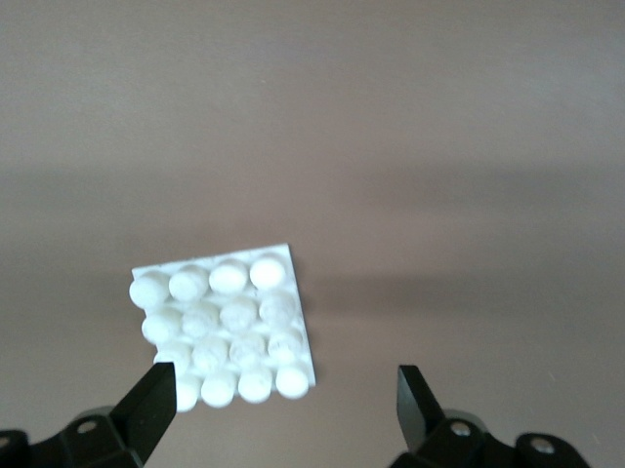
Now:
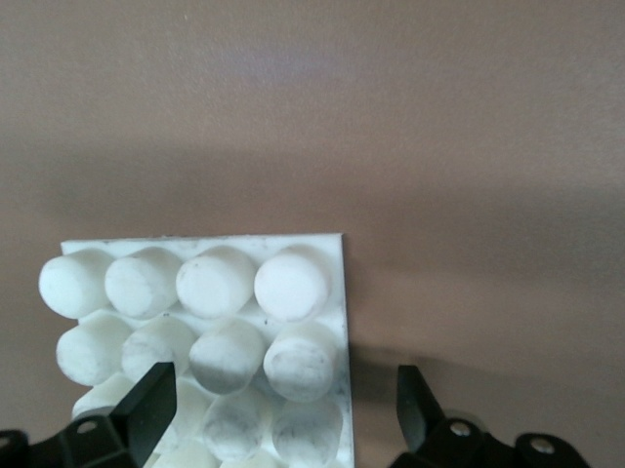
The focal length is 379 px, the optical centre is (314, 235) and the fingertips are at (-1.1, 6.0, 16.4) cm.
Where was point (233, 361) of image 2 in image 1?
[243, 314]
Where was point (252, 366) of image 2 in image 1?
[253, 315]
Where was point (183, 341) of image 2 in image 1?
[213, 312]
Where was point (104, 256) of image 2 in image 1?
[161, 274]
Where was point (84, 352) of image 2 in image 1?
[160, 326]
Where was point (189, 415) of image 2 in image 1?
[221, 351]
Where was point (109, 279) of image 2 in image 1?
[172, 284]
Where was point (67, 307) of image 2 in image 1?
[149, 303]
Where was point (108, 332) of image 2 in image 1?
[171, 315]
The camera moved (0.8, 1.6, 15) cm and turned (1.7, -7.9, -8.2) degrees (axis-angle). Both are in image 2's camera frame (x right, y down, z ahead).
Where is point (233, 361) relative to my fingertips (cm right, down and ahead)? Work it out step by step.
Same point in image 1: (243, 314)
Lens distortion: small
Corrected for the turn = (243, 314) rotated by (-1.7, 7.9, 8.2) degrees = (284, 317)
Shift in x = 284 - 233 = 51 px
Pixels from centre = 284 - 314 = -30 px
Depth = (focal length * move right - pixels from centre * move ahead) / shift = (379 * 0.8 - (-30) * 15) / 51 = (303.2 - (-450)) / 51 = 753.2 / 51 = 14.8 cm
Right of the camera = (x - centre x) * depth / focal length = (233 - 314) * 14.8 / 379 = -3.2 cm
Down from the camera = (y - centre y) * depth / focal length = (361 - 235) * 14.8 / 379 = 4.9 cm
Offset = (right, down, depth) - fingertips = (-3.2, 4.9, 14.8) - (-1.1, 6.0, 16.4) = (-2.1, -1.1, -1.6) cm
Would the fingertips close on that exact spot? maybe
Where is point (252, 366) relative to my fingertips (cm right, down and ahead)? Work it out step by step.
Same point in image 1: (253, 315)
Lens distortion: small
Corrected for the turn = (253, 315) rotated by (-1.7, 7.9, 8.2) degrees = (294, 320)
Shift in y = 320 - 366 = -46 px
Pixels from centre = 320 - 235 = 85 px
Depth = (focal length * move down - pixels from centre * move ahead) / shift = (379 * 1.6 - 85 * 15) / (-46) = (606.4 - 1275) / (-46) = -668.6 / (-46) = 14.5 cm
Right of the camera = (x - centre x) * depth / focal length = (252 - 314) * 14.5 / 379 = -2.4 cm
Down from the camera = (y - centre y) * depth / focal length = (366 - 235) * 14.5 / 379 = 5.0 cm
Offset = (right, down, depth) - fingertips = (-2.4, 5.0, 14.5) - (-1.1, 6.0, 16.4) = (-1.3, -1.0, -1.9) cm
Would the fingertips close on that exact spot? maybe
